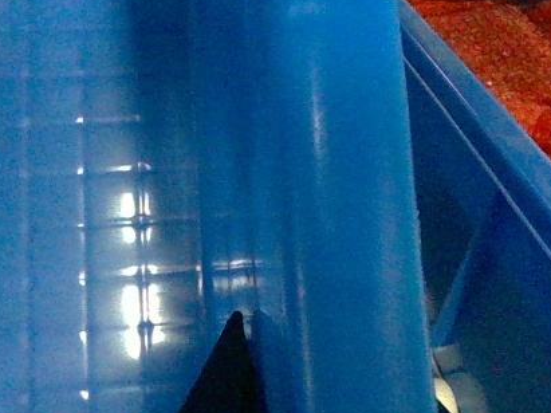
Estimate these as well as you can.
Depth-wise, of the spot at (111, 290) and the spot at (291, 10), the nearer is the spot at (291, 10).
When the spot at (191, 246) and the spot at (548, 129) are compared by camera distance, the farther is the spot at (548, 129).
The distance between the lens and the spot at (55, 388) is 0.193 m.
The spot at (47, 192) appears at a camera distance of 0.208 m.
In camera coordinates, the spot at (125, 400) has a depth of 0.195 m.
